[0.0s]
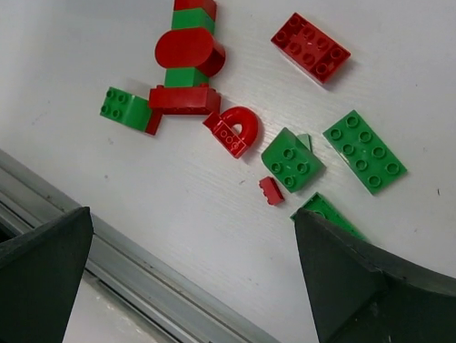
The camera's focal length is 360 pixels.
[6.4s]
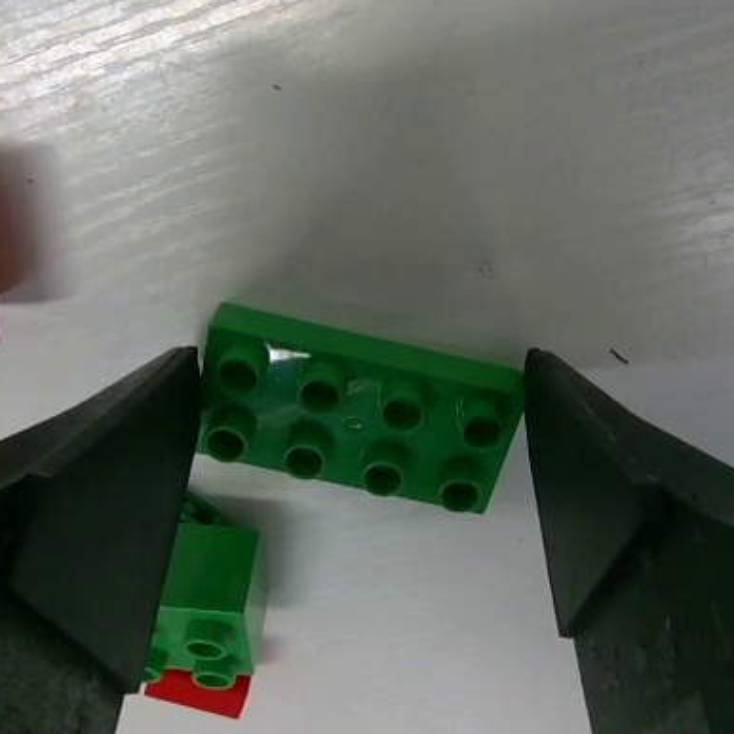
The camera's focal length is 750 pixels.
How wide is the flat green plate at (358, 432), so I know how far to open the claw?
32 mm
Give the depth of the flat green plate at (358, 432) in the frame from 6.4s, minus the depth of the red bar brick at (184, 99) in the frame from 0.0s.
-184 mm
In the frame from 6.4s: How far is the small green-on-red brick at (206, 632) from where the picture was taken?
149 mm
